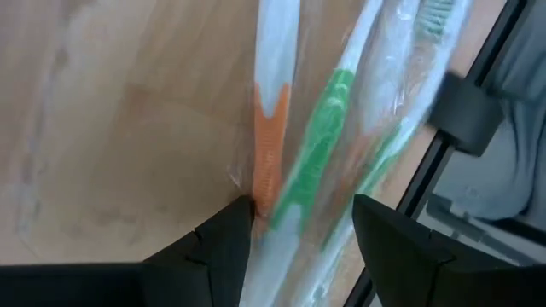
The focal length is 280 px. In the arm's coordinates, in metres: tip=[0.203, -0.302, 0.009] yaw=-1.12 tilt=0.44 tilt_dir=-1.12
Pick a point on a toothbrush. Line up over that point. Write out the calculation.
Toothbrush: at (270, 157)
Going straight down, the gripper lands at: (287, 192)
Error right in the picture ≈ -0.008 m
Error up in the picture ≈ 0.016 m
Picture right, in the arm's axes = (cos(yaw), sin(yaw)) = (cos(-1.12), sin(-1.12)) = (0.436, -0.900)
Picture up, in the arm's axes = (-sin(yaw), cos(yaw)) = (0.900, 0.436)
Move = error right × picture right + error up × picture up = -0.008 × (0.436, -0.900) + 0.016 × (0.900, 0.436) = (0.011, 0.014) m
Goal = tip + move = (0.203, -0.302) + (0.011, 0.014) = (0.214, -0.288) m
Distance to move = √(0.011² + 0.014²) = 0.018 m
Lined up to begin with (within 0.02 m)? 0.018 < 0.02, so yes
